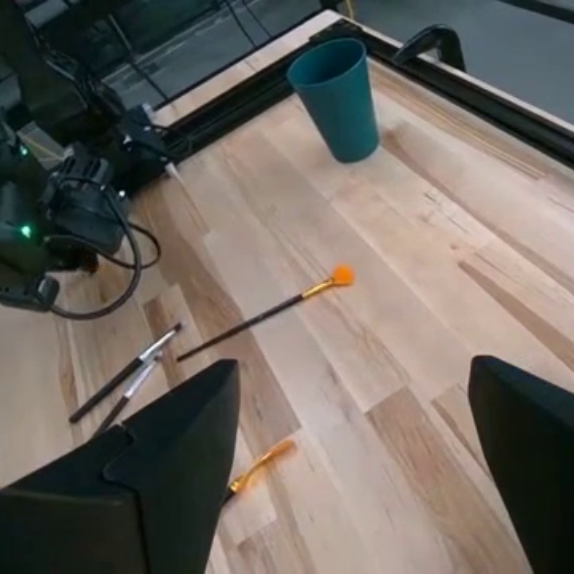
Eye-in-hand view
How far into the scene is the orange-tipped brush seen at 342,278, counting from the camera? Report lengths in centimetres. Digits only.

46.9

